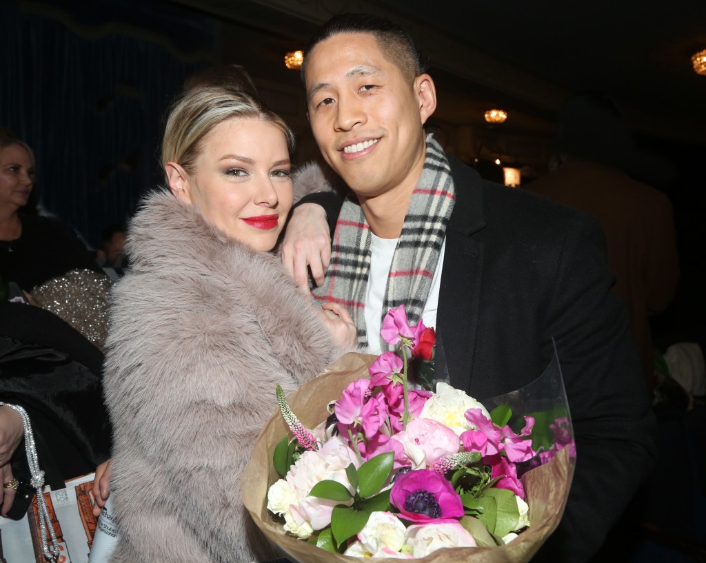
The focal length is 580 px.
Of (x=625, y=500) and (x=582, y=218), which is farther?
(x=582, y=218)

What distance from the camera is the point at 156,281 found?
1.39 metres

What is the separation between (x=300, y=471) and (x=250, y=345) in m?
0.56

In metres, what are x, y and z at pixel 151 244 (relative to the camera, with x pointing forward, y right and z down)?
(1.47, -0.51, -0.09)

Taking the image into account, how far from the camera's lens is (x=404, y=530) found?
2.33 ft

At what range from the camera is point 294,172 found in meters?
2.20

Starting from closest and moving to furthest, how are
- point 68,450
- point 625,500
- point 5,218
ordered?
point 625,500 < point 68,450 < point 5,218

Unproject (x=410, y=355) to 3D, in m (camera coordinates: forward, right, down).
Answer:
(1.05, 0.10, 0.13)

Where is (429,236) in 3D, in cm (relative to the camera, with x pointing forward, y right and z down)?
(158, 21, -12)

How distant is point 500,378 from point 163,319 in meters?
0.79

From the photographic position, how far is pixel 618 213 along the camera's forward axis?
2791mm

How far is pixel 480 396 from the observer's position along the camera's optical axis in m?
1.37

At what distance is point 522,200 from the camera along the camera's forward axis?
1.53 meters

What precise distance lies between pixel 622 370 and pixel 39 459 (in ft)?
5.09

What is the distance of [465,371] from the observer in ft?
4.46

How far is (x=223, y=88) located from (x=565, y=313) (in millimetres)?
1158

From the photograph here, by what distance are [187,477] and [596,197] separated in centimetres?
235

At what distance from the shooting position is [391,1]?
5992mm

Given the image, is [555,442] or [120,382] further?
[120,382]

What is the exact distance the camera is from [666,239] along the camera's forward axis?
2.83m

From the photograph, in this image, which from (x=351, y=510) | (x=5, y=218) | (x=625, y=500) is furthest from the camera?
(x=5, y=218)

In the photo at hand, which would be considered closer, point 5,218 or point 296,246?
point 296,246

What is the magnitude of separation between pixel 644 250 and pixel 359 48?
1916mm
